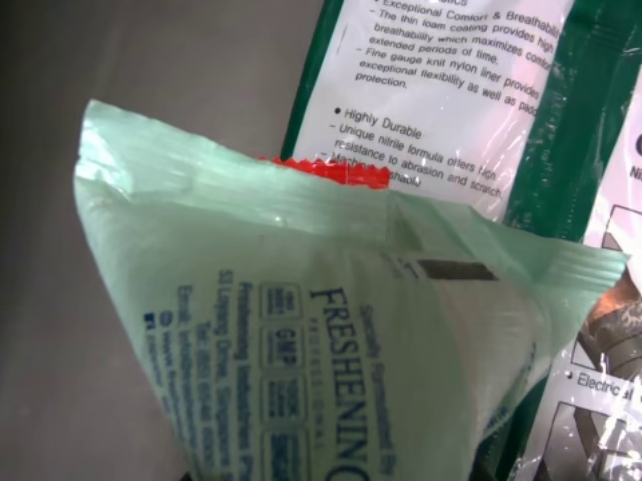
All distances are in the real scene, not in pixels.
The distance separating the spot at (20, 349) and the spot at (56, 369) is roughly 12 mm.
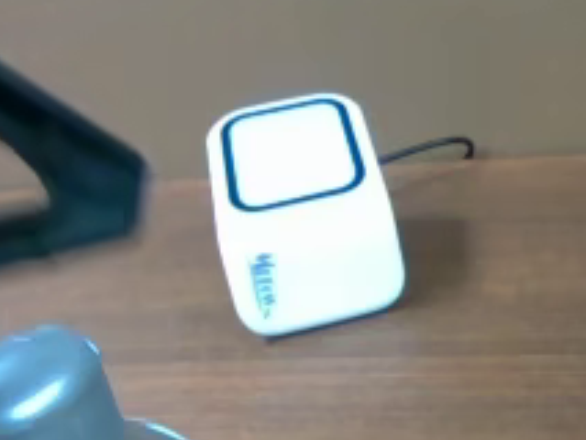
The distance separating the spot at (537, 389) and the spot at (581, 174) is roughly 224 mm.
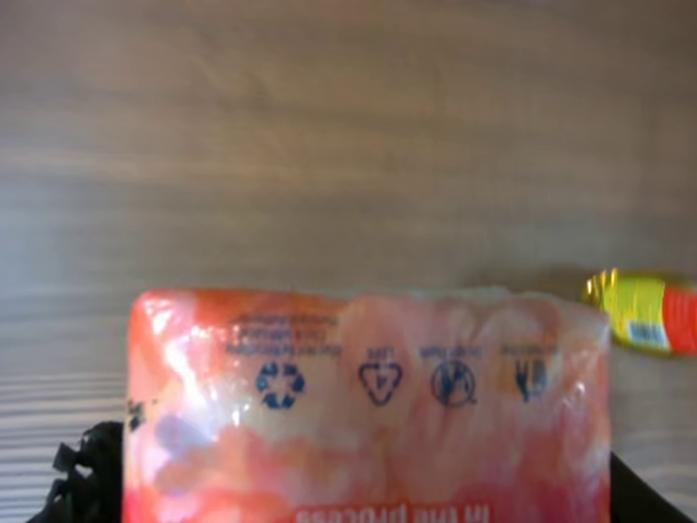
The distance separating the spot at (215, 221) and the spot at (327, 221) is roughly 74 mm.
